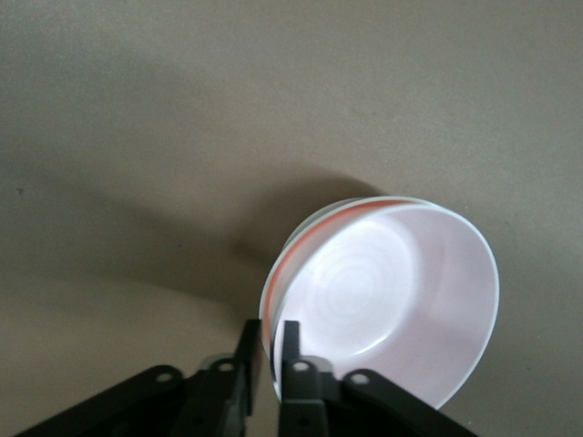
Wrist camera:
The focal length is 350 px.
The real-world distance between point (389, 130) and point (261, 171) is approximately 74 millimeters.
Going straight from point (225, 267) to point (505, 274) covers 177 millimeters.
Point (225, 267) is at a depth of 204 millimeters.
